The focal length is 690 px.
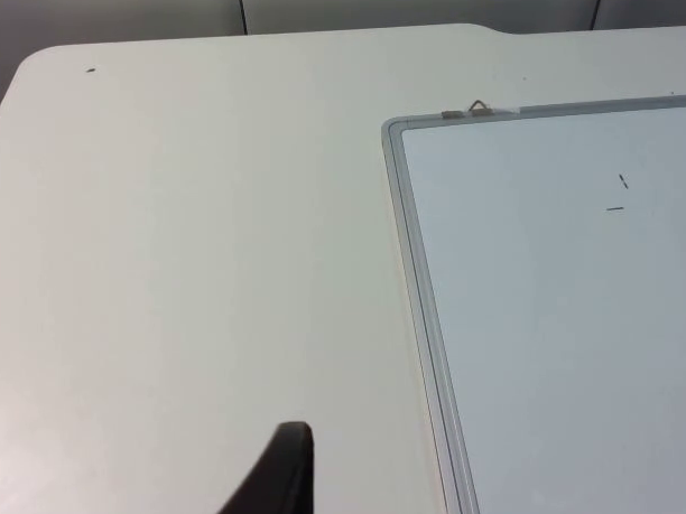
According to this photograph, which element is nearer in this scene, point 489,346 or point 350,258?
point 489,346

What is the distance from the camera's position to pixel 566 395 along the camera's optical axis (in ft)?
1.408

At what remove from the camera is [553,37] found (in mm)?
728

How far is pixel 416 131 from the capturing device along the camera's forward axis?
2.027 ft

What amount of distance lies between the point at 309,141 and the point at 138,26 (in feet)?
1.051

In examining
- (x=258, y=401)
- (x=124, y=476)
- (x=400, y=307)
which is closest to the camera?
(x=124, y=476)

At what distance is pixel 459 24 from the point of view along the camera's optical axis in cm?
75.5

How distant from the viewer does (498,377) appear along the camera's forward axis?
0.440m

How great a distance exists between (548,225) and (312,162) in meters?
0.205

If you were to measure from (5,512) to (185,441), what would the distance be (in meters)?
0.106

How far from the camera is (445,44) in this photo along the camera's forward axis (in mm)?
727

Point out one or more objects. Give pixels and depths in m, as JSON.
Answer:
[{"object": "table", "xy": [185, 239], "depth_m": 0.540}]

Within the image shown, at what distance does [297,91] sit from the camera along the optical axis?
675 mm

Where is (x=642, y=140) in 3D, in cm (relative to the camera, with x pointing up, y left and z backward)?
(9.9, -25.6, -59.5)

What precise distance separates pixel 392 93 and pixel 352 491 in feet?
1.317

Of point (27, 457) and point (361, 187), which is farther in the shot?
point (361, 187)

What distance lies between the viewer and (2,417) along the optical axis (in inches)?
17.22

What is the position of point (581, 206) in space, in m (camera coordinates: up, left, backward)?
(0.039, -0.186, -0.542)
